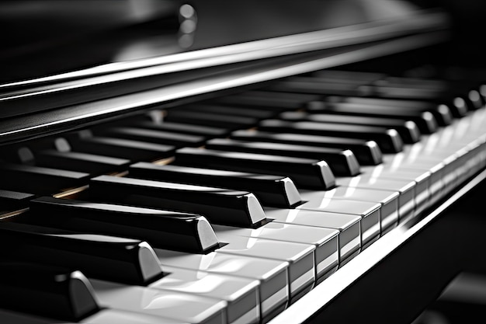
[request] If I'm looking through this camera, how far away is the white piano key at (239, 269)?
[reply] 14.2 inches
